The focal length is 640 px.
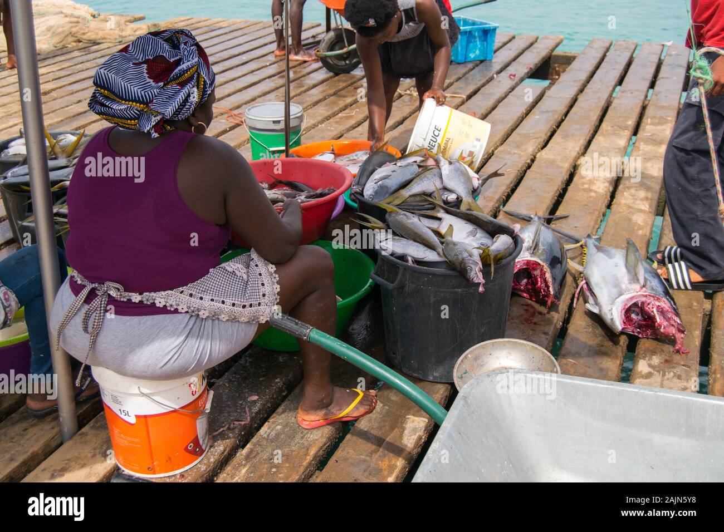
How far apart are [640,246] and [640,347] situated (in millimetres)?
1043

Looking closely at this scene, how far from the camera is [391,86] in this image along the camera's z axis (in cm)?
529

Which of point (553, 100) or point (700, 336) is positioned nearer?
point (700, 336)

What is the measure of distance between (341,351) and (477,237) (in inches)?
44.2

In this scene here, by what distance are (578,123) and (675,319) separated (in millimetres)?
3415

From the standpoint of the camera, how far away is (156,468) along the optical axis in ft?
7.82

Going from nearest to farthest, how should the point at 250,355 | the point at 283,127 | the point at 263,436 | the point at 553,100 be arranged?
the point at 263,436
the point at 250,355
the point at 283,127
the point at 553,100

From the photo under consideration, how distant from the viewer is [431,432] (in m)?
2.73

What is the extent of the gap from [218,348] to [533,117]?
4.90m

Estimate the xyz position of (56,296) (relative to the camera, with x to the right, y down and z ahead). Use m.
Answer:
(-1.10, 0.11, 2.30)

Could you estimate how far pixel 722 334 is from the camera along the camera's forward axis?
336cm

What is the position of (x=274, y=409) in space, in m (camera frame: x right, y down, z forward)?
(-0.39, 0.65, 2.87)

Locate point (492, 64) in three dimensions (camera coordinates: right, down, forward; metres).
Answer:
(1.61, -2.50, 7.91)

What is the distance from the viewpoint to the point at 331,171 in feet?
11.7

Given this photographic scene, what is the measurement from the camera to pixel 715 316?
352cm

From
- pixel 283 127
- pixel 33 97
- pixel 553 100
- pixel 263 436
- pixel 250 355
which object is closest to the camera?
pixel 33 97

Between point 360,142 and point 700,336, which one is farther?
point 360,142

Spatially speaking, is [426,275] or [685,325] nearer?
[426,275]

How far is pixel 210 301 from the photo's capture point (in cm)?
221

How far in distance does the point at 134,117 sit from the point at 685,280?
10.4ft

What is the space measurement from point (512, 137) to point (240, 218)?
414 cm

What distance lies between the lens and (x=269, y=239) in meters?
2.31

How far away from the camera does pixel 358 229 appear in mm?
3580
